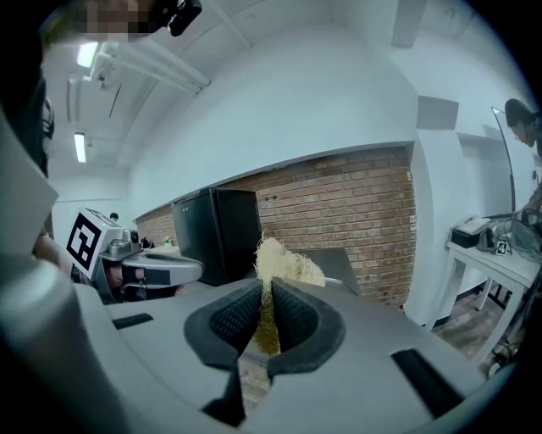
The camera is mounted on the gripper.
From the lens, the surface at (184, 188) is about 51.0in away.
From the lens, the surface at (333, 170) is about 33.0in away.
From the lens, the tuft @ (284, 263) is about 4.3in away.
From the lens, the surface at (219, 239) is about 21.2in away.
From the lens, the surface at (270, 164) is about 34.4in away.
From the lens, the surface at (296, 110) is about 29.9in away.
